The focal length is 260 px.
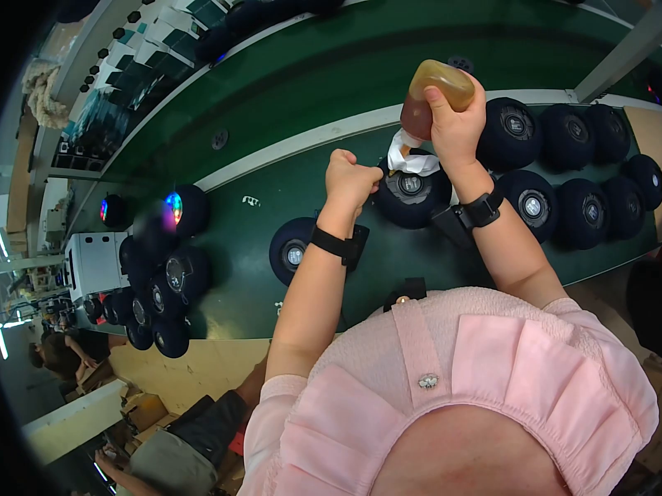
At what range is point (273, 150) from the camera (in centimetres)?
54.0

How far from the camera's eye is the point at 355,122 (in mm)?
472

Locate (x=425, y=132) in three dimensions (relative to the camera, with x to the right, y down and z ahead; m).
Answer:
(0.109, -0.139, 0.265)

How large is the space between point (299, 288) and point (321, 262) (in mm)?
44

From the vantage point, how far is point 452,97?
216 millimetres

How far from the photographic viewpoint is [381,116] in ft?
1.484

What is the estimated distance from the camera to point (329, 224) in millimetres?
320

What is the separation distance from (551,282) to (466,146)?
0.200m

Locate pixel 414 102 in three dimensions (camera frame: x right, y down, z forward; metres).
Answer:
(0.089, -0.165, 0.242)

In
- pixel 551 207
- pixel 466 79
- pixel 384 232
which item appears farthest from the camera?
pixel 384 232

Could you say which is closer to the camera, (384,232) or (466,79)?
(466,79)

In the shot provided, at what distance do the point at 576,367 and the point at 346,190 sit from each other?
31.7 cm

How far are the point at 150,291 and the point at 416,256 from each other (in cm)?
72.2

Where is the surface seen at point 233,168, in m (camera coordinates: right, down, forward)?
(-0.247, -0.195, 0.581)

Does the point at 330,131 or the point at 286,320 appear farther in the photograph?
the point at 330,131

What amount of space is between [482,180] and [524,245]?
103 millimetres

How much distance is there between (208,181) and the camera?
0.604 meters

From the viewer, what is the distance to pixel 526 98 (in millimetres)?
333

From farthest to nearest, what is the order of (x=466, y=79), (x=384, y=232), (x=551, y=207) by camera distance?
(x=384, y=232), (x=551, y=207), (x=466, y=79)

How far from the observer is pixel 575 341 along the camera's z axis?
0.396 ft

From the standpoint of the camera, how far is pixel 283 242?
44.8 centimetres

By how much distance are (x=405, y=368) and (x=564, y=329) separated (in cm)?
14.5
